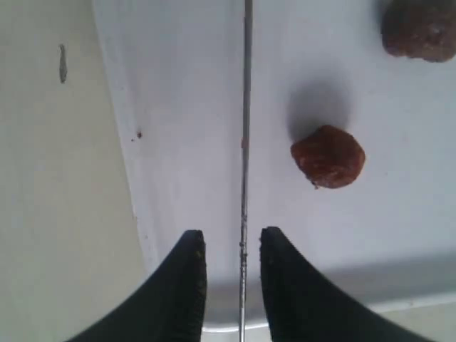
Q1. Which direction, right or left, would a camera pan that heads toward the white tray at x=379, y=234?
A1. Right

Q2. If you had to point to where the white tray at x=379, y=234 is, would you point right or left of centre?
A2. Right

